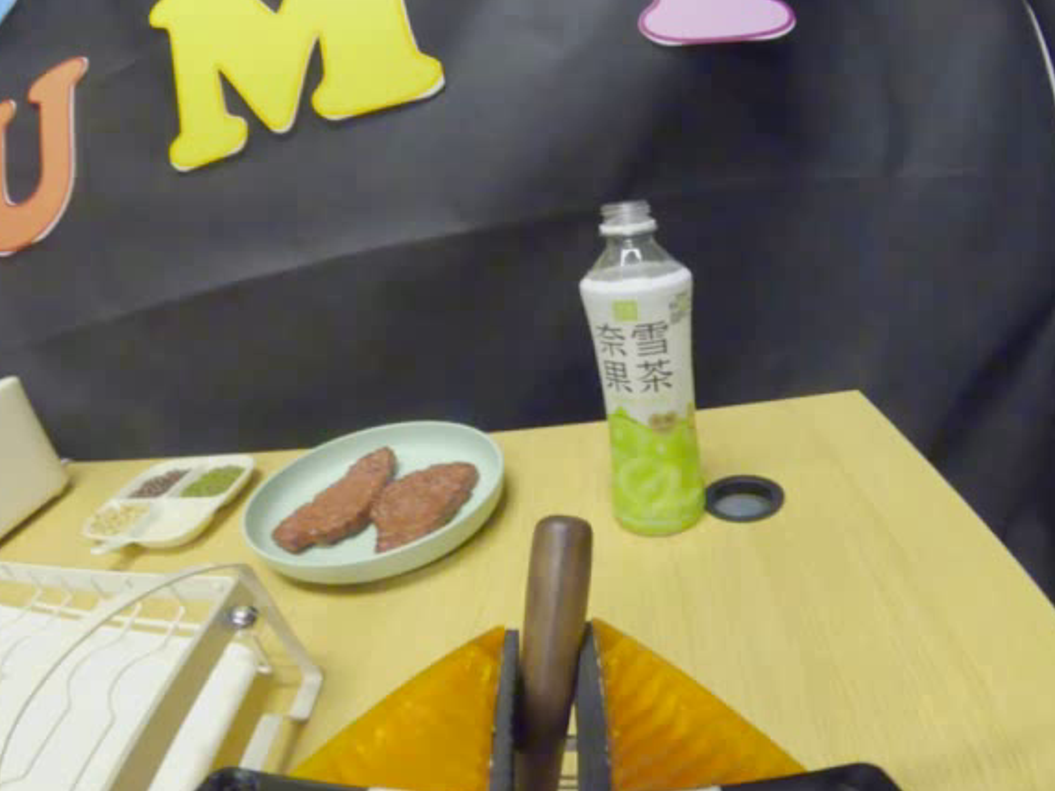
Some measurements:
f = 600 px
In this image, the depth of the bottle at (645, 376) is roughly 31.5 centimetres.
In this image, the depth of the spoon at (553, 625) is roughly 12.4 centimetres.
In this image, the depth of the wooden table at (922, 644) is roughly 22.9 centimetres.
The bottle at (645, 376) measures 5.0 centimetres across.
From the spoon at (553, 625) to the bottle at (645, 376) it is 21.0 centimetres.
